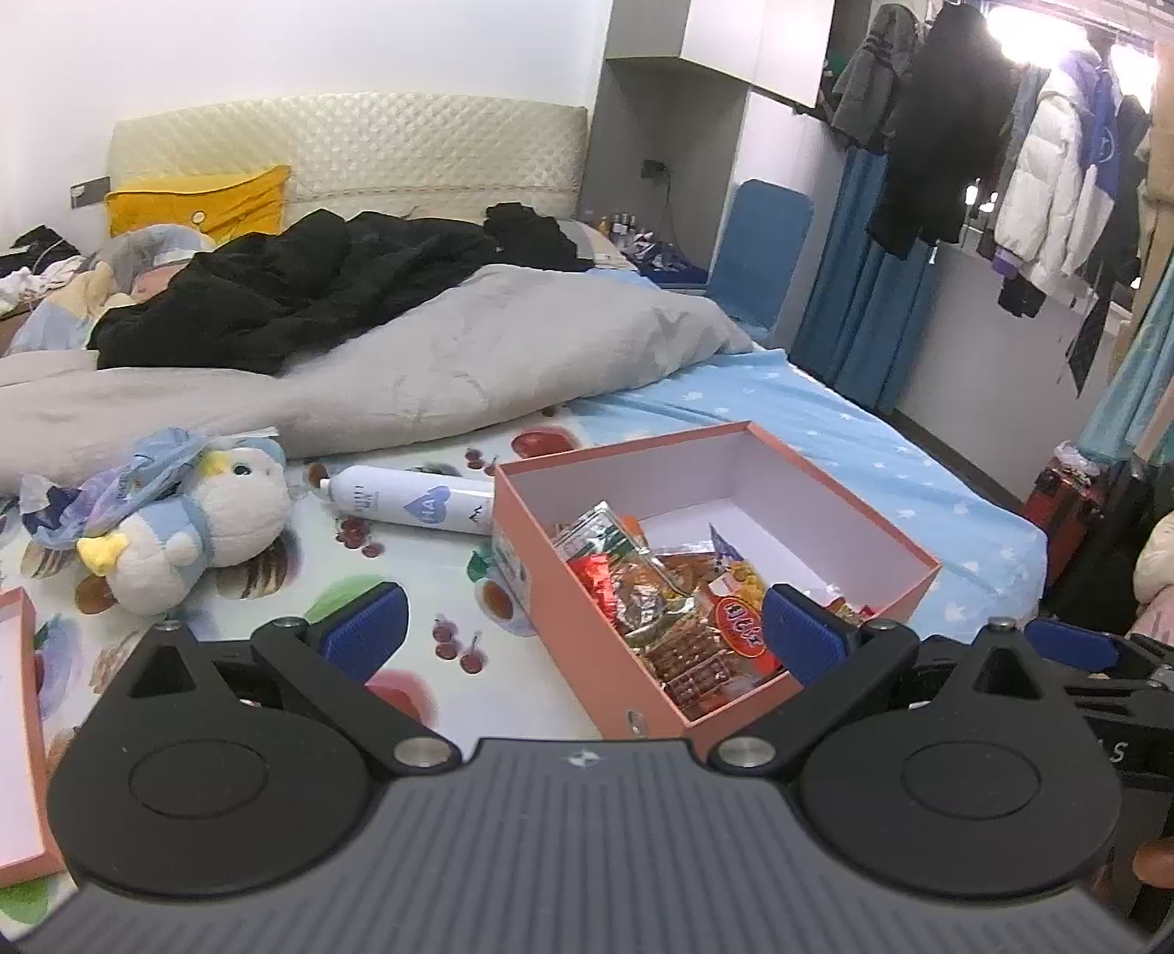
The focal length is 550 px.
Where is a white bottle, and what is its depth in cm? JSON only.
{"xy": [412, 500], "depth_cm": 55.8}
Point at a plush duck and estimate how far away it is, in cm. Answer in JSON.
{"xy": [199, 529], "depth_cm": 41.8}
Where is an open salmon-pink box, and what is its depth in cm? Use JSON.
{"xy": [588, 632], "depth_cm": 39.0}
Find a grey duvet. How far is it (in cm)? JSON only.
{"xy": [441, 360], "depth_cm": 76.6}
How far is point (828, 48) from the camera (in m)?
1.68
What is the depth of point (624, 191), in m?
2.14
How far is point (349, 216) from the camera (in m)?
1.64
